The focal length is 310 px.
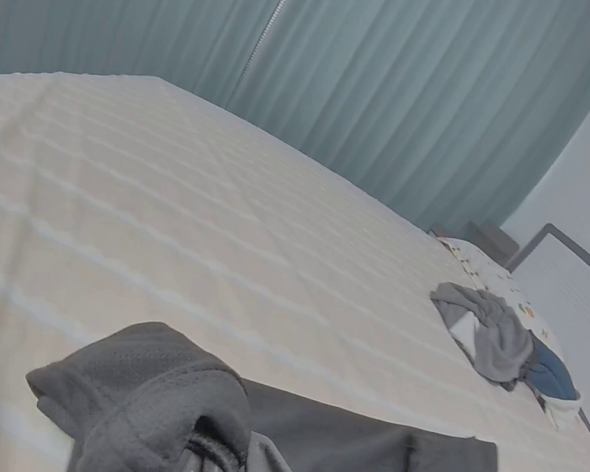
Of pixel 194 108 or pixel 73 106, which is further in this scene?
pixel 194 108

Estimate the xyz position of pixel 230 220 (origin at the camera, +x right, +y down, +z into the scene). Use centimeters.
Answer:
(-8.9, -2.3, 42.2)

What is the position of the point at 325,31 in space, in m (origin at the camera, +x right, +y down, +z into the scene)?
(0.174, -0.957, 1.347)

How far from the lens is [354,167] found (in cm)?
160.8

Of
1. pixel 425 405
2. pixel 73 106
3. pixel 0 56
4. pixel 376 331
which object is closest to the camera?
pixel 425 405

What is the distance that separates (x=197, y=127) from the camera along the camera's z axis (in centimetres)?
74.9

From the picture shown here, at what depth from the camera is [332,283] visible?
0.45 meters

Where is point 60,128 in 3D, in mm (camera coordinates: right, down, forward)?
(-345, -179, 374)

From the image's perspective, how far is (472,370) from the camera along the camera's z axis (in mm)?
510

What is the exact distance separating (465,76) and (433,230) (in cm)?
84.2

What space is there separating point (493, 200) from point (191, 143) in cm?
174.7

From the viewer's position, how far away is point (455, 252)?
54.82 inches

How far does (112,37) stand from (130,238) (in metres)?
1.63

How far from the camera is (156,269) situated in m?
0.26

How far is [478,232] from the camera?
176.1 cm

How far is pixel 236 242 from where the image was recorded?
0.39 metres

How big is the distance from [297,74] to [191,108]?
70.8 cm

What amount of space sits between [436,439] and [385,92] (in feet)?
4.98

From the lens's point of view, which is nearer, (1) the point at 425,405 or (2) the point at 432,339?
(1) the point at 425,405

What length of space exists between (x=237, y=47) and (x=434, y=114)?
100.6cm

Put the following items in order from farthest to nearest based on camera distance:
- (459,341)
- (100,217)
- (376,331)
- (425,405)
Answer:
(459,341), (376,331), (425,405), (100,217)

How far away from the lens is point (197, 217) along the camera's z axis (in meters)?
0.38

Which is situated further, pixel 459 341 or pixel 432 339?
pixel 459 341
